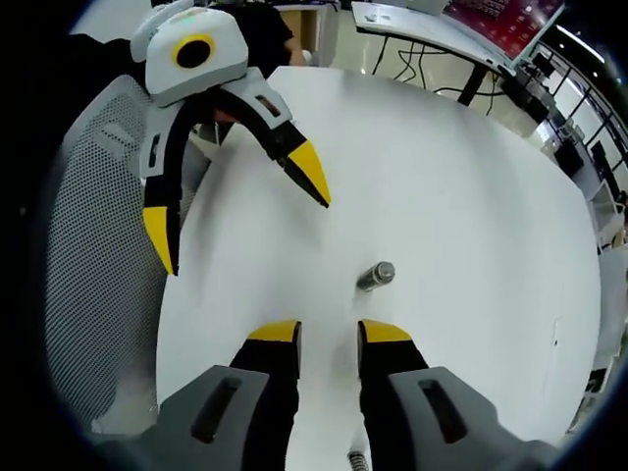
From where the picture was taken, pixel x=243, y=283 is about 17.5 cm away.
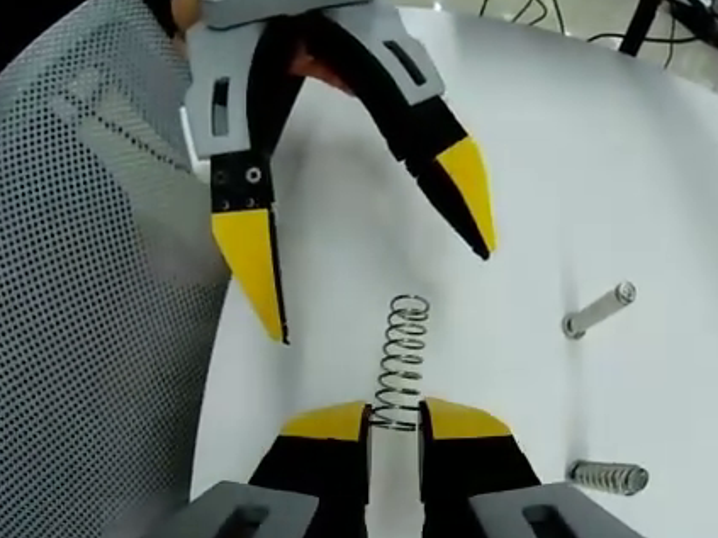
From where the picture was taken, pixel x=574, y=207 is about 22.4 cm away.
